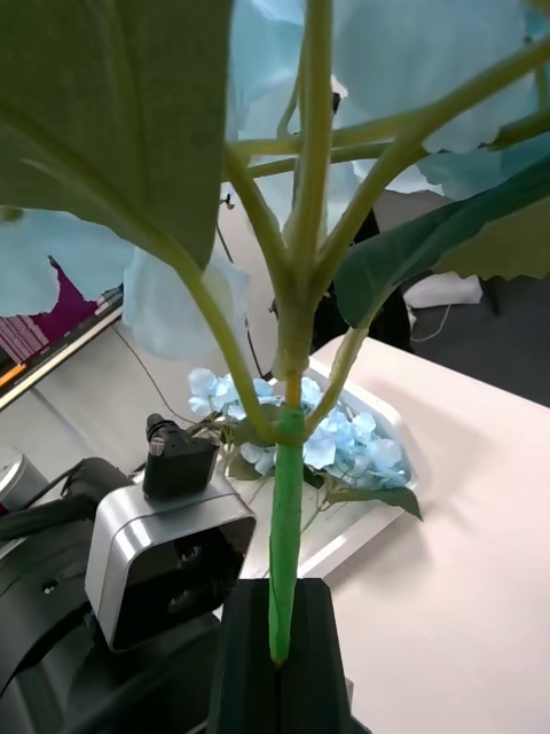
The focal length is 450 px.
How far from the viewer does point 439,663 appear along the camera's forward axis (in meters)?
0.398

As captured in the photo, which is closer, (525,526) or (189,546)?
(189,546)

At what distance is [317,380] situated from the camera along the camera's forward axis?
64.8cm

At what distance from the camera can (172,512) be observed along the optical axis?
0.404 ft

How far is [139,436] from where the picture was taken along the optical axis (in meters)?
2.256

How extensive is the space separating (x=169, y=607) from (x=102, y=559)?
0.087 feet

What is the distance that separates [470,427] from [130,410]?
188.1 centimetres

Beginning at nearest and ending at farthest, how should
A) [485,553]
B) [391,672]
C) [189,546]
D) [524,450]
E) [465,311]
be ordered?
[189,546] → [391,672] → [485,553] → [524,450] → [465,311]

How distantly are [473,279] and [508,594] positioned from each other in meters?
1.991

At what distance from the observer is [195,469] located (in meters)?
0.129

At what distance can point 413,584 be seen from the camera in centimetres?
46.6

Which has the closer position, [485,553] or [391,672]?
[391,672]

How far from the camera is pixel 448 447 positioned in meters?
0.584

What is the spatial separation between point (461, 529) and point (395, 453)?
10.7cm

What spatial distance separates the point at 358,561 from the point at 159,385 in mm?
1838

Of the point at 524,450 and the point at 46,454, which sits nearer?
the point at 524,450

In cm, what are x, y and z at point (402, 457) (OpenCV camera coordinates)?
(15.0, 9.9, 50.6)

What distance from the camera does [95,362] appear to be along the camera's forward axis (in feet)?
6.841

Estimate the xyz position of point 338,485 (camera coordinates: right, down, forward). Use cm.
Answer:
(7.7, 12.9, 49.7)

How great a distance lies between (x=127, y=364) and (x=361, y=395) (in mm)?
1788

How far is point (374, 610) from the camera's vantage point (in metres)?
0.463

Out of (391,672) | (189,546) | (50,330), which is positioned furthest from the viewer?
(50,330)

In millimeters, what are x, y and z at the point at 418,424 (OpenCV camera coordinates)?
(214, 81, 643)
